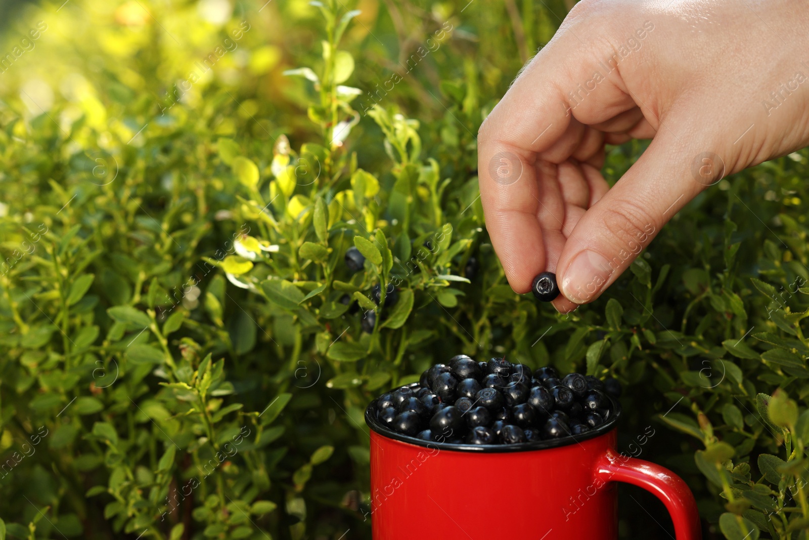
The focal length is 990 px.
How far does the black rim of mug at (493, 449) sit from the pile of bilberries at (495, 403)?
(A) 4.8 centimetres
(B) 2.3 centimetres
B
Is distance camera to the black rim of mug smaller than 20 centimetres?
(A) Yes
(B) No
B
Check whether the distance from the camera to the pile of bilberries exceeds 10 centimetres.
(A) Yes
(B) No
A
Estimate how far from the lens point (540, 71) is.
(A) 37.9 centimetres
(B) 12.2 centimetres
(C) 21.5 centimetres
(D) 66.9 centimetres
A
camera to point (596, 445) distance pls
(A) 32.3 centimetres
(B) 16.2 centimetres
A
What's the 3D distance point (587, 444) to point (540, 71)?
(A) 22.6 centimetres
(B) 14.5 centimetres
B
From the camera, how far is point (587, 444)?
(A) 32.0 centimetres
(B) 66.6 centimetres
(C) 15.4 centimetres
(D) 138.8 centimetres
A
